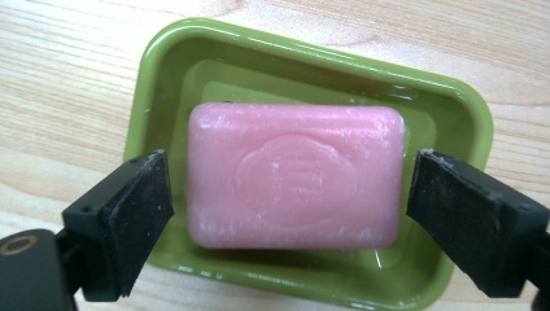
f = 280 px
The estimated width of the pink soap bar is 0.044 m.
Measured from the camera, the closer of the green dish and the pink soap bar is the pink soap bar.
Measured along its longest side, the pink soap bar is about 0.064 m.
